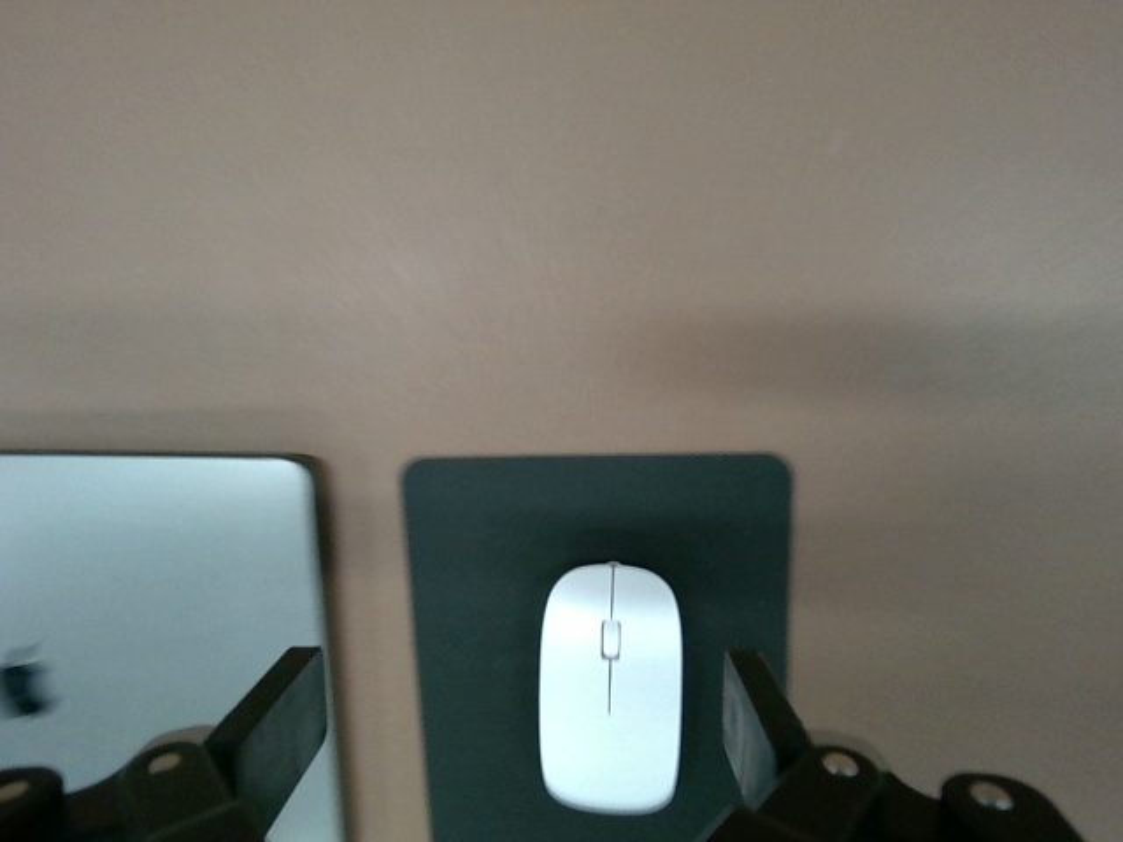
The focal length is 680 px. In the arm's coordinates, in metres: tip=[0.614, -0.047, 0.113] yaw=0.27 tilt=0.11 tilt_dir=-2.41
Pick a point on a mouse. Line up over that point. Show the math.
Mouse: at (609, 686)
Where the gripper would land: (570, 539)
Offset right in the image: about 0.015 m
Offset up in the image: about -0.060 m
Image right, in the arm's axes = (cos(yaw), sin(yaw)) = (cos(0.27), sin(0.27)) = (0.964, 0.267)
Image up, in the arm's axes = (-sin(yaw), cos(yaw)) = (-0.267, 0.964)
Move = offset right * image right + offset up * image up = 0.015 * (0.964, 0.267) + (-0.060) * (-0.267, 0.964) = (0.030, -0.054) m
Goal = tip + move = (0.614, -0.047) + (0.030, -0.054) = (0.644, -0.101) m
Distance to move = sqrt(0.030^2 + (-0.054)^2) = 0.062 m
Lined up before the move (within 0.02 m)? 0.062 >= 0.02, so no
